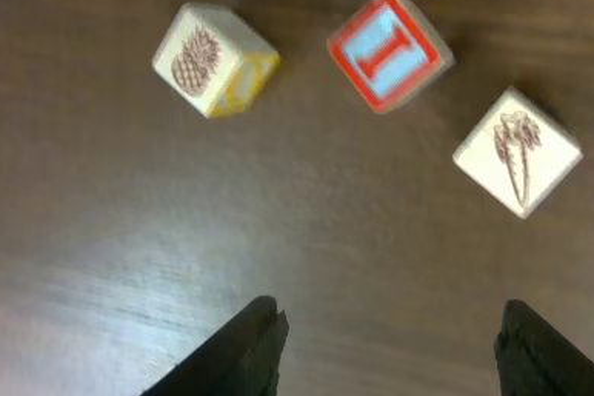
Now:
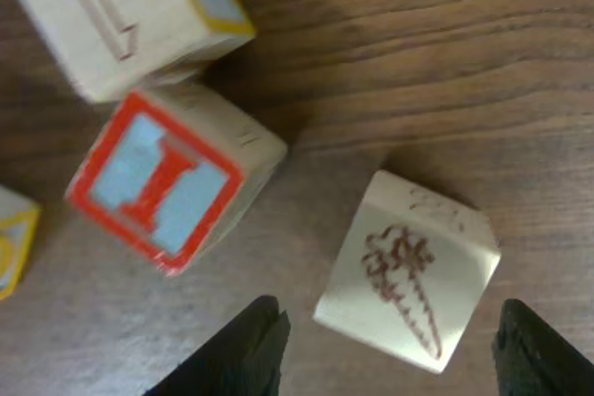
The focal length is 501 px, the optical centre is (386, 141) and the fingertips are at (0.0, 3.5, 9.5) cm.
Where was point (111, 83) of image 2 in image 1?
out of view
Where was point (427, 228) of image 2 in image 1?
[541, 123]
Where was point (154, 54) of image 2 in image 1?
out of view
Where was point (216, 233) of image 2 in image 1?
[408, 94]
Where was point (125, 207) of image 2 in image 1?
[360, 62]
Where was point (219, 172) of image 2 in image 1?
[424, 56]
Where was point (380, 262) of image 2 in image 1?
[505, 134]
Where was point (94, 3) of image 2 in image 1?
out of view
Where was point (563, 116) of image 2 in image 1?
out of view
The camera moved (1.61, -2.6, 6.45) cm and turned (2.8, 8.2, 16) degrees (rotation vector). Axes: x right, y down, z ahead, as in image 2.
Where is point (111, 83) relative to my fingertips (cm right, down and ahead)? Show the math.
Match in image 1: out of view, so can't triangulate
Depth by eye ≈ 10.0 cm
Right of the camera = (x − centre x) × depth ÷ focal length = (111 − 386) × 10.0 ÷ 501 = -5.5 cm
Down from the camera = (y − centre y) × depth ÷ focal length = (83 − 141) × 10.0 ÷ 501 = -1.2 cm
Offset = (right, down, depth) − fingertips = (-5.5, -1.2, 10.0) − (0.0, 3.5, 9.5) = (-5.5, -4.7, 0.5) cm
Between the fingers? no
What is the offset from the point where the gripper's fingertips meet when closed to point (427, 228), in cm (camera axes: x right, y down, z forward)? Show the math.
Match in image 1: (541, 123)
Lens distortion: small
With the camera's turn undone = (541, 123) rotated by (-2.8, -8.2, -16) degrees = (459, 117)
Shift in y = 117 − 228 = -111 px
Pixels from centre = 117 − 141 = -24 px
Depth = (focal length × move down − pixels from centre × move ahead) ÷ shift = (501 × (-2.6) − (-24) × 6.45) ÷ (-111) = (-1302.6 − (-154.8)) ÷ (-111) = -1147.8 ÷ (-111) = 10.3 cm
Right of the camera = (x − centre x) × depth ÷ focal length = (427 − 386) × 10.3 ÷ 501 = 0.8 cm
Down from the camera = (y − centre y) × depth ÷ focal length = (228 − 141) × 10.3 ÷ 501 = 1.8 cm
Offset = (right, down, depth) − fingertips = (0.8, 1.8, 10.3) − (0.0, 3.5, 9.5) = (0.8, -1.7, 0.8) cm
Between the fingers? maybe
